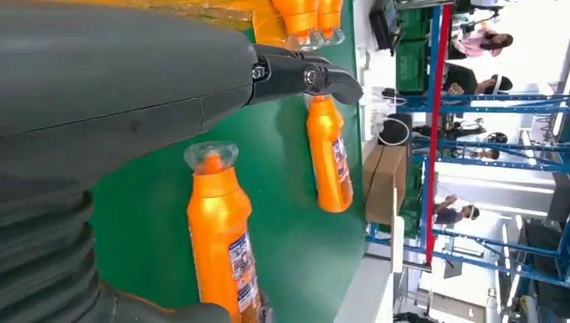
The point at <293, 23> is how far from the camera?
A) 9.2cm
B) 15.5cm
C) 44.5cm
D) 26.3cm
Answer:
C
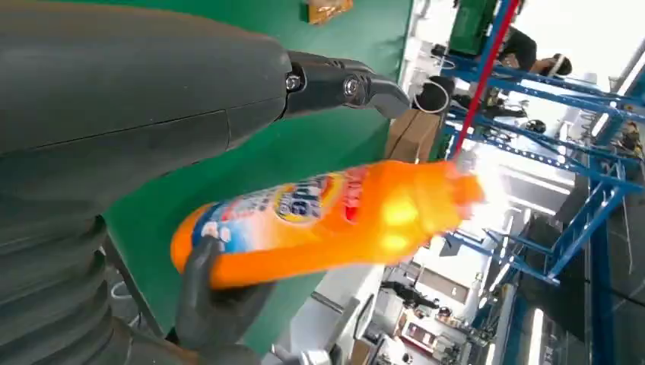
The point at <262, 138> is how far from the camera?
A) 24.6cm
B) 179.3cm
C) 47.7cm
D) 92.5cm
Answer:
C
